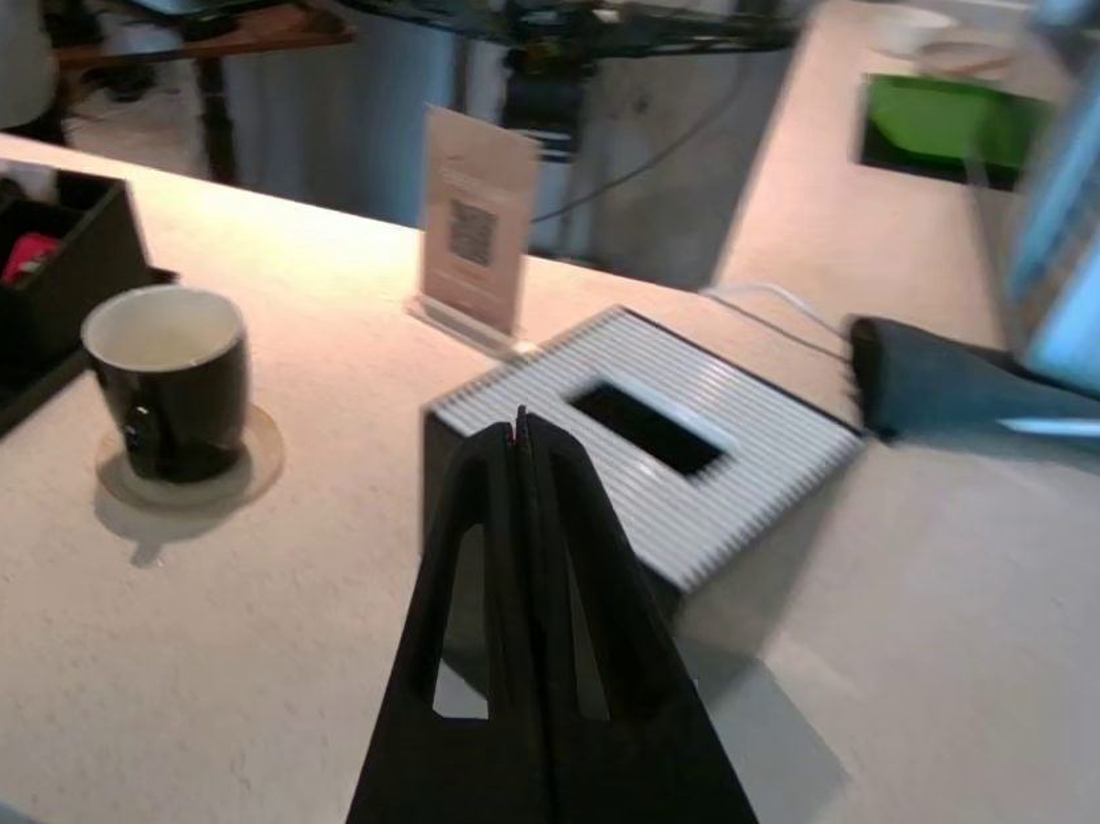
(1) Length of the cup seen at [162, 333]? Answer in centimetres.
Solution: 12 centimetres.
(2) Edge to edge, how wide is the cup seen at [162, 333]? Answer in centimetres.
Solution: 8 centimetres.
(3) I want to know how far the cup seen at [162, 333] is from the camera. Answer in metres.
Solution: 0.53 metres.
